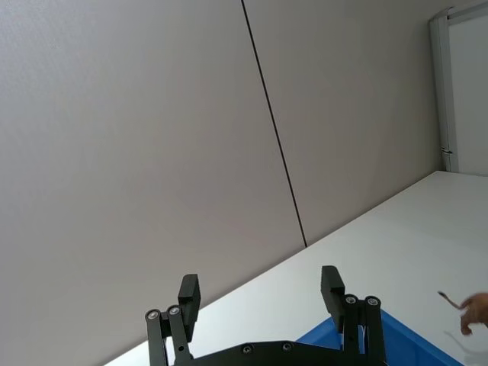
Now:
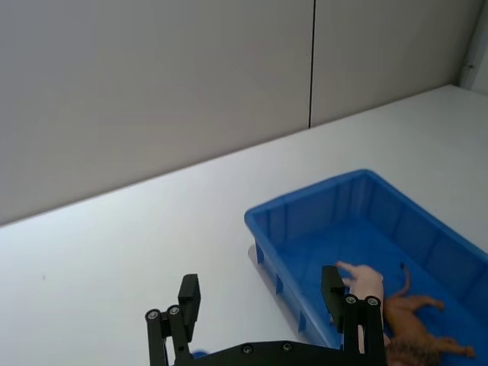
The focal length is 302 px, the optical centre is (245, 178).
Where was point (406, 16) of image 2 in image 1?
[369, 125]
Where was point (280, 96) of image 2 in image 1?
[267, 222]
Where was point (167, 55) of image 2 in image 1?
[147, 212]
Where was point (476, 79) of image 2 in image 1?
[459, 162]
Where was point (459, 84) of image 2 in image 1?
[445, 168]
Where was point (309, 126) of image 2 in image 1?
[306, 245]
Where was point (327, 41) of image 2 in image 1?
[300, 163]
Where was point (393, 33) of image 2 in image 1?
[361, 141]
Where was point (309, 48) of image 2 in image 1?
[285, 173]
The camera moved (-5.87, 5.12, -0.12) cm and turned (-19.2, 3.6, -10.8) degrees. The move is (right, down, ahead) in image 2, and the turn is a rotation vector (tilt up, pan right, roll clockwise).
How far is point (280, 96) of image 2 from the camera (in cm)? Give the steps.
Match in image 1: (267, 222)
Lens distortion: small
Corrected for the turn = (267, 222) rotated by (19.2, -3.6, 10.8) degrees = (249, 122)
Parallax in x = 249 − 280 = -31 px
Pixels from centre = 249 − 245 = 4 px
Depth = (focal length × move right − pixels from centre × move ahead) / parallax = (302 × (-5.87) − 4 × (-0.12)) / (-31) = (-1772.74 − (-0.48)) / (-31) = -1772.26 / (-31) = 57.2 cm
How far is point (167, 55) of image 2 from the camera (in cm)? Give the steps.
Match in image 1: (147, 212)
Lens distortion: small
Corrected for the turn = (147, 212) rotated by (19.2, -3.6, 10.8) degrees = (127, 87)
Parallax in x = 127 − 167 = -40 px
Pixels from centre = 127 − 245 = -118 px
Depth = (focal length × move right − pixels from centre × move ahead) / parallax = (302 × (-5.87) − (-118) × (-0.12)) / (-40) = (-1772.74 − 14.16) / (-40) = -1786.9 / (-40) = 44.7 cm
